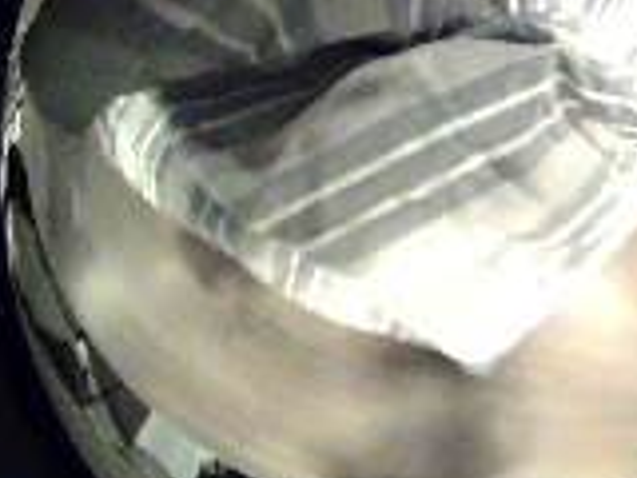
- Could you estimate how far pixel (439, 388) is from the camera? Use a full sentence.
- The camera sees pixel (439, 388) at a depth of 226 mm.
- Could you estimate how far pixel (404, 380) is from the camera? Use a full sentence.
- The camera sees pixel (404, 380) at a depth of 232 mm.
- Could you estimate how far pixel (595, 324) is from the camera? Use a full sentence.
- The camera sees pixel (595, 324) at a depth of 173 mm.
